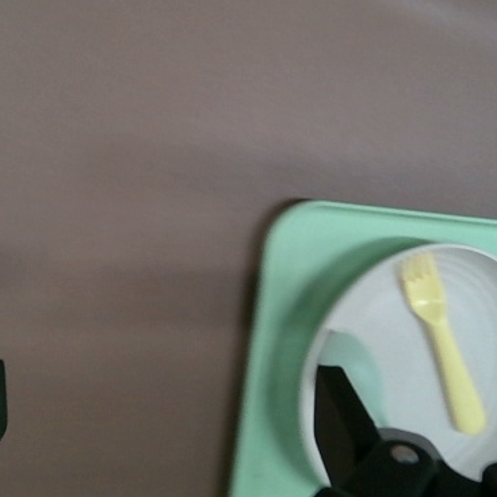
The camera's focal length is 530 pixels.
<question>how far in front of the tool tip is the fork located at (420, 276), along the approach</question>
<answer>around 20.1 centimetres</answer>
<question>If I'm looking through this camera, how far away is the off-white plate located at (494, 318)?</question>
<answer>around 39.2 centimetres</answer>
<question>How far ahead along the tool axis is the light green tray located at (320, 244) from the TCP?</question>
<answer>around 18.8 centimetres</answer>
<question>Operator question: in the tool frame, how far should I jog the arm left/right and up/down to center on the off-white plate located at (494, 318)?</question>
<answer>right 23.6 centimetres; down 5.0 centimetres</answer>
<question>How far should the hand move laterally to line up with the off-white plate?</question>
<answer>right 23.6 centimetres</answer>
